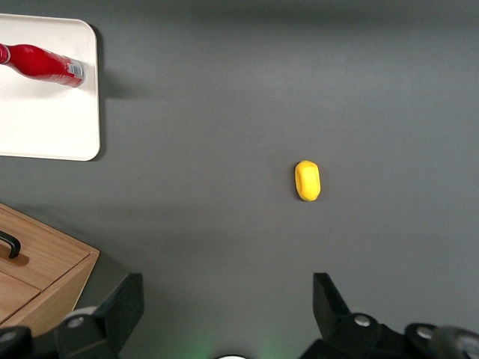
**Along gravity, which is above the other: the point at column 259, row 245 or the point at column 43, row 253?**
point at column 43, row 253

